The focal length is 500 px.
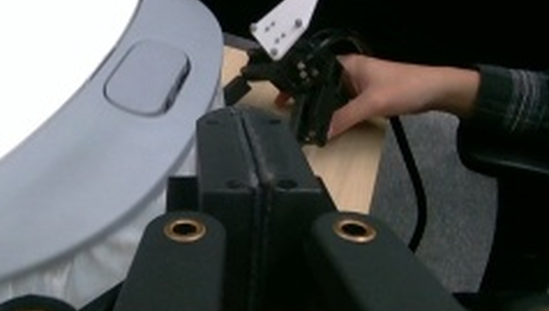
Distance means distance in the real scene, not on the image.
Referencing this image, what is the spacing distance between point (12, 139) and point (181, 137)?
0.155 ft

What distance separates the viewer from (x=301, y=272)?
0.086 metres

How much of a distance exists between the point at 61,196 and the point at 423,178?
5.117 ft

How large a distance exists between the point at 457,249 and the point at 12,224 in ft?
4.702

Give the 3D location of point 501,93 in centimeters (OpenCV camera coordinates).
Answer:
(21.3, -6.1, 51.3)

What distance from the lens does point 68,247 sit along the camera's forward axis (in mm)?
114

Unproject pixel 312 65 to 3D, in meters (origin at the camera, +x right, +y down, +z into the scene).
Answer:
(0.033, -0.083, 0.464)

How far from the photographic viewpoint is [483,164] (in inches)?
20.97

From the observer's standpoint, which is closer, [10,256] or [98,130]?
[10,256]

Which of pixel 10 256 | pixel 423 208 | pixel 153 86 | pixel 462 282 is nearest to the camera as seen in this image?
pixel 10 256

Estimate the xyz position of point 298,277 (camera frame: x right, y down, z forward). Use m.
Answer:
(0.004, 0.020, 0.086)

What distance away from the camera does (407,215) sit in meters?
1.459

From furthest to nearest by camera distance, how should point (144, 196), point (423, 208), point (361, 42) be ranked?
point (423, 208) → point (361, 42) → point (144, 196)

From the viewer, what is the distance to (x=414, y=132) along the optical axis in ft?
5.763

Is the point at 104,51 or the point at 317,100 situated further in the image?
the point at 317,100

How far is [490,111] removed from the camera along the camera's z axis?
51.7cm

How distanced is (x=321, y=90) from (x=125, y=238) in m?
0.371

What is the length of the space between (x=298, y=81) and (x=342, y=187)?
0.111m

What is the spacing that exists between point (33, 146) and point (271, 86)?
0.475 meters

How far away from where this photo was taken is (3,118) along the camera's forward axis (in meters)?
0.130

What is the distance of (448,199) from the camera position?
5.116 ft

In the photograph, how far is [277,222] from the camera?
83mm

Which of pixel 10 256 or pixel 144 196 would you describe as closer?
pixel 10 256
